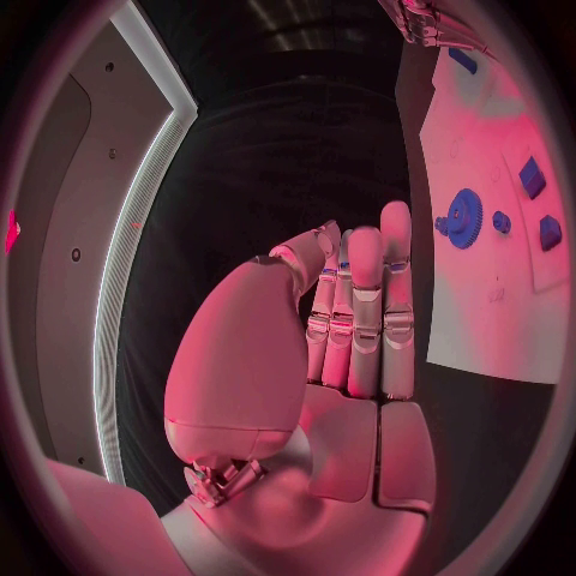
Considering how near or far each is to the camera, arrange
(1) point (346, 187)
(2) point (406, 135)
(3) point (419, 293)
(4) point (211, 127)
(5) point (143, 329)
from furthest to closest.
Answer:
(4) point (211, 127), (5) point (143, 329), (1) point (346, 187), (2) point (406, 135), (3) point (419, 293)

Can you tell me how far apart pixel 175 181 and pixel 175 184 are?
25mm

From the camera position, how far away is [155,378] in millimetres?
654

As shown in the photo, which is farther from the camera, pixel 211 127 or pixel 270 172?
pixel 211 127

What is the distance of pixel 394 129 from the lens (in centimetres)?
58.5

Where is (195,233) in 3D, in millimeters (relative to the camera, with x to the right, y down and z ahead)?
(-493, -233, 748)

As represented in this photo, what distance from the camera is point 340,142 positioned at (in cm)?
64.9

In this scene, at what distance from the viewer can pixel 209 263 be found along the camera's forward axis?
68.7 centimetres

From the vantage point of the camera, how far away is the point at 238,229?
2.233ft

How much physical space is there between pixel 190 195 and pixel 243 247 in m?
0.55

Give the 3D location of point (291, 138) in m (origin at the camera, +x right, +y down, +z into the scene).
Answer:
(0.003, -0.633, 0.724)

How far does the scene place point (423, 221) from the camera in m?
0.24

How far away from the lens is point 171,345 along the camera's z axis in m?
0.67

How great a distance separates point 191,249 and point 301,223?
558 mm

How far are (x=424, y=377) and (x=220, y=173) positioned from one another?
1067 millimetres

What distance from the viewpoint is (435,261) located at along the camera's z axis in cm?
20.5

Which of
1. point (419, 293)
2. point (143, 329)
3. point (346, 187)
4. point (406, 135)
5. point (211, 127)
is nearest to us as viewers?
point (419, 293)

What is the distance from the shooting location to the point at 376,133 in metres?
0.61

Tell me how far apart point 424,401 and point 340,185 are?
25.47 inches

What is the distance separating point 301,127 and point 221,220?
0.58 metres

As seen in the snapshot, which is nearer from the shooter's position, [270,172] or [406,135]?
[406,135]

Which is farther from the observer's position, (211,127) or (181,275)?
(211,127)

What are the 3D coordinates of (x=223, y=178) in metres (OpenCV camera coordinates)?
(-0.364, -0.487, 0.778)
